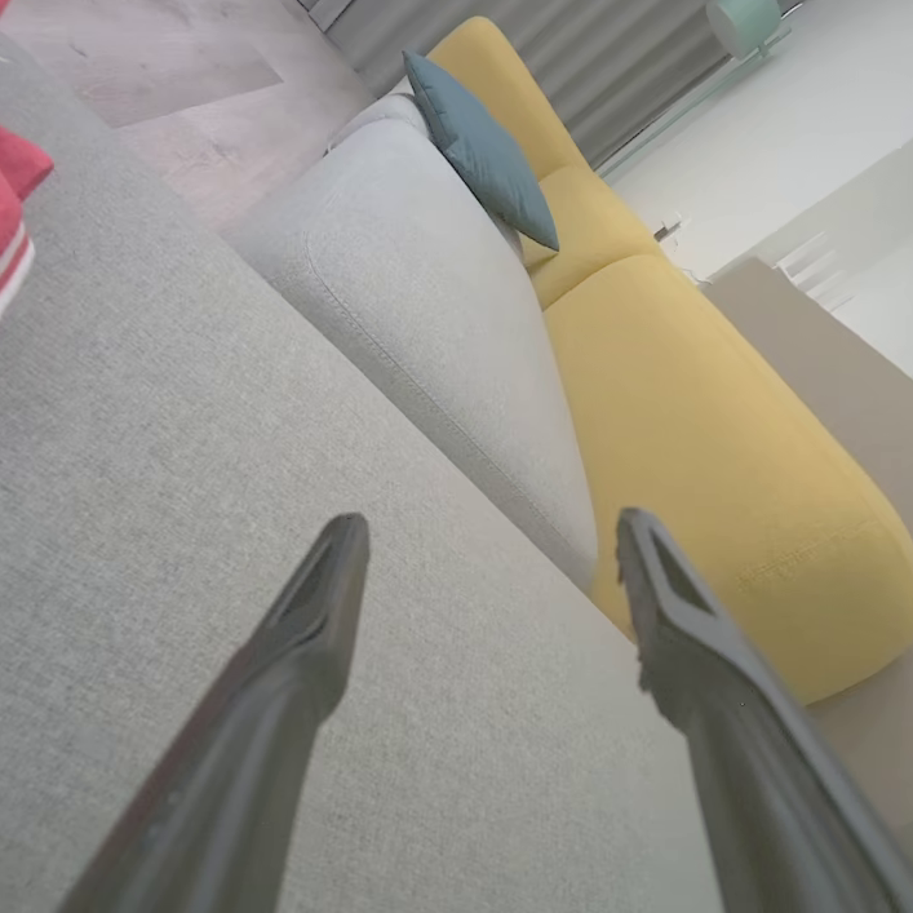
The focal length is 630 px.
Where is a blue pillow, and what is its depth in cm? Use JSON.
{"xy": [484, 155], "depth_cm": 159.7}
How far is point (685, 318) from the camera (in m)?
1.247
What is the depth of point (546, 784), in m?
0.333
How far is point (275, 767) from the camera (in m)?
0.068
